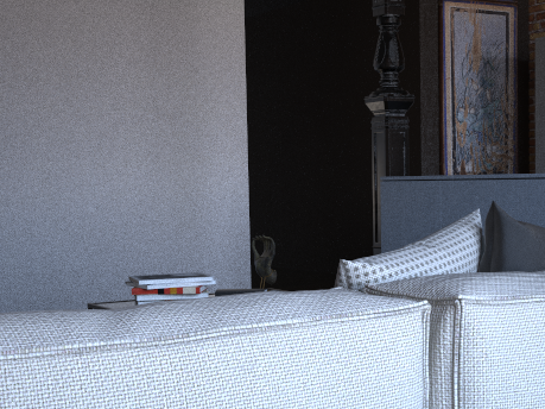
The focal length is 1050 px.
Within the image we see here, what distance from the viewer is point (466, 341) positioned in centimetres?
165

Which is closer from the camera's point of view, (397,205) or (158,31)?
(397,205)

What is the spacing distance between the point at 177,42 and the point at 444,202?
2840 millimetres

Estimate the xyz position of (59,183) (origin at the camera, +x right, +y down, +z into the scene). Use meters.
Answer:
(-1.33, -0.13, 6.68)

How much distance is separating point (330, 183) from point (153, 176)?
8.41 feet

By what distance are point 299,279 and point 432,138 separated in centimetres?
164

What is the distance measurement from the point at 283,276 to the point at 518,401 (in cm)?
745

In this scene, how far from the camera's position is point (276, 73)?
32.8 ft

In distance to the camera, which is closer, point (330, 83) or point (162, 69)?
point (162, 69)

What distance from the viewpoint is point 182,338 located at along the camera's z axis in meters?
1.42

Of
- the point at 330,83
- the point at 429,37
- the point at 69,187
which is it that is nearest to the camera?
the point at 69,187

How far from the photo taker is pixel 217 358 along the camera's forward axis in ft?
4.70

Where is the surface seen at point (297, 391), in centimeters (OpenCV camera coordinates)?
(4, 27, 148)

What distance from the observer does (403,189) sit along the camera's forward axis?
16.9ft

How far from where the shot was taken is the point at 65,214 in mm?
6702

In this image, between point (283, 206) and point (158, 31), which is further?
point (283, 206)

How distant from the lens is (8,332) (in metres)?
1.35

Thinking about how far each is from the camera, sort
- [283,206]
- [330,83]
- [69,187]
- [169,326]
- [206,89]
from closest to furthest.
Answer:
[169,326]
[69,187]
[206,89]
[330,83]
[283,206]

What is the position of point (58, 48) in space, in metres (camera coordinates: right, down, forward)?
(-1.33, -0.97, 6.68)

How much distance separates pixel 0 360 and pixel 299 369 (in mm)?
421

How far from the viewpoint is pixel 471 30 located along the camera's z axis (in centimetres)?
825

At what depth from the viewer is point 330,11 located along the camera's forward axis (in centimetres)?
914

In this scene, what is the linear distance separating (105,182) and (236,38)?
4.51ft
